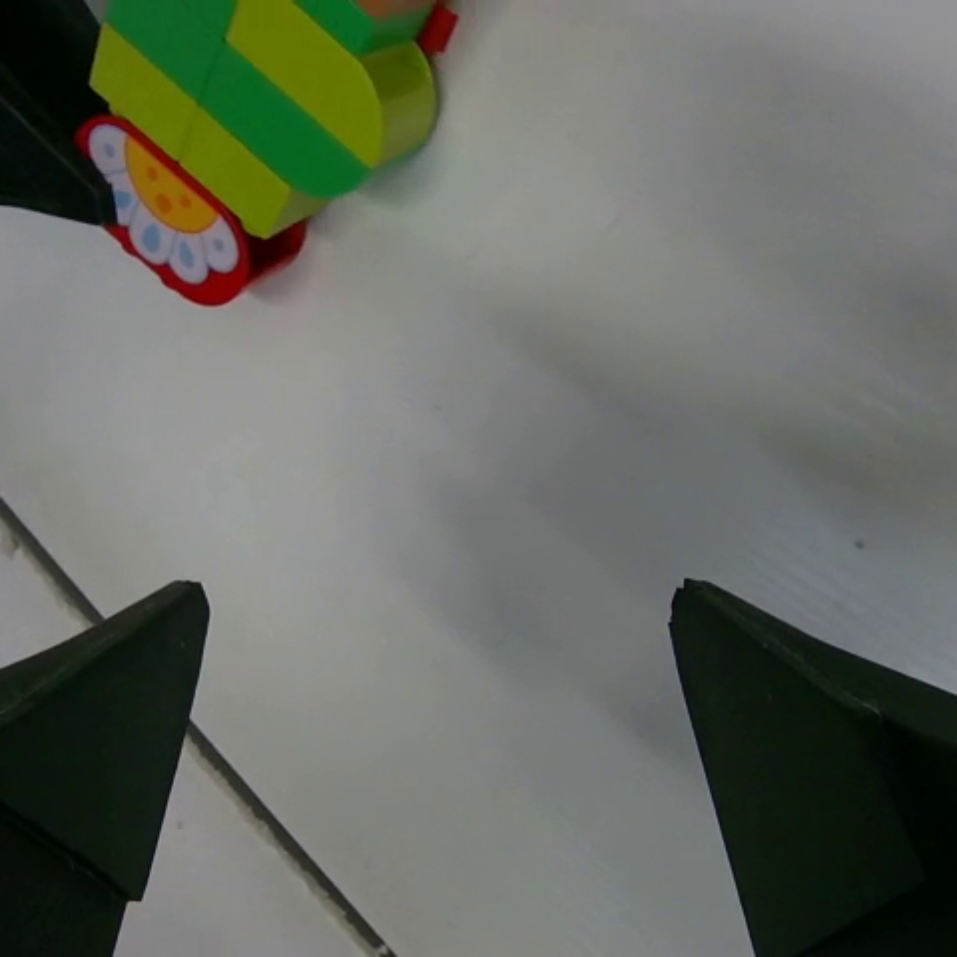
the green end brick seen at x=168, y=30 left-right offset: Left by 2.6 in
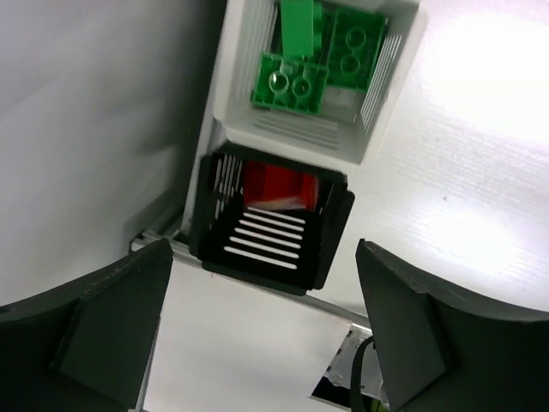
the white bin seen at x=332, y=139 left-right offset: Right by 1.6 in
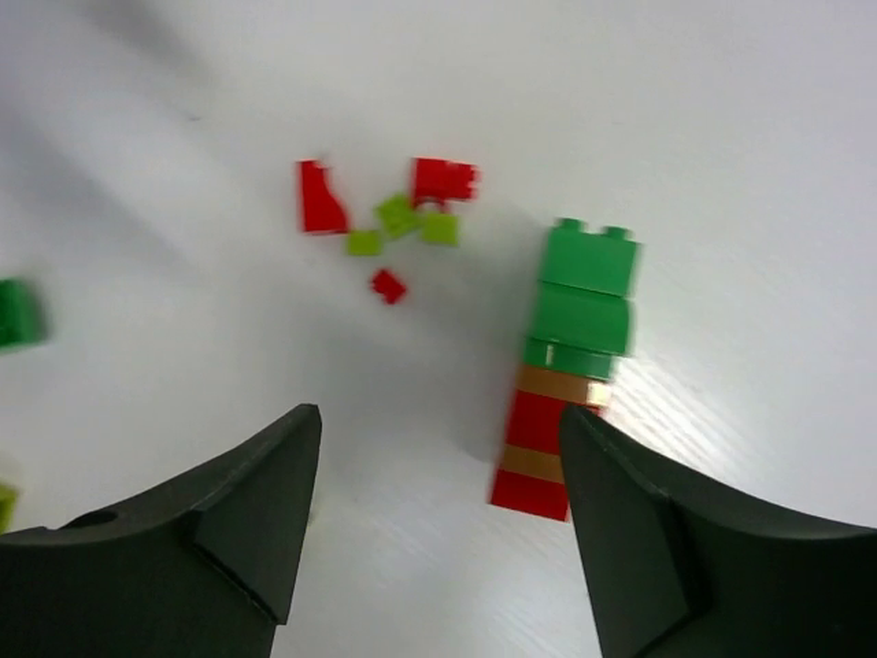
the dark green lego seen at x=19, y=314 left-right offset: Left by 7.9 in
